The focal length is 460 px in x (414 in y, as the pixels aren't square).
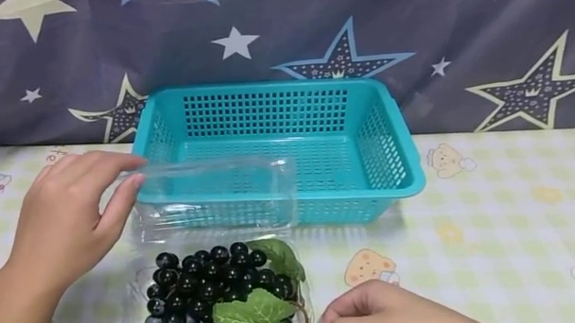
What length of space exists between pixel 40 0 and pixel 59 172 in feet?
1.012

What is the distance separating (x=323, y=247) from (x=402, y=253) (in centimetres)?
9.9

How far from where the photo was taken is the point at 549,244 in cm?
62.6

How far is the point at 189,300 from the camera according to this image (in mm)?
482

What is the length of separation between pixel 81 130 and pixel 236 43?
326 mm

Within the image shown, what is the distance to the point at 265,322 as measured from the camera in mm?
448

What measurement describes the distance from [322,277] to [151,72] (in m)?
0.389

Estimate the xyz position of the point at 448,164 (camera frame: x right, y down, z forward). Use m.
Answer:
(0.234, 0.005, 0.735)

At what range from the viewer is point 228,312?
0.439 m

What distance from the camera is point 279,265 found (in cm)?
54.2

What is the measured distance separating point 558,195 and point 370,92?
0.294 meters

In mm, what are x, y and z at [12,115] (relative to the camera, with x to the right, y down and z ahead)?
(-433, -83, 670)

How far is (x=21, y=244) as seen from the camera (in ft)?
1.145

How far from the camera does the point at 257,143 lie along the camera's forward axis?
0.757 m

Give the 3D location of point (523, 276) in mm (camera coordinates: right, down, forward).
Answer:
(272, 152, 590)

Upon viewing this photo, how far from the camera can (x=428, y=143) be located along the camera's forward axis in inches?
30.65

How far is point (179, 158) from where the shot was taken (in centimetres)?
73.7
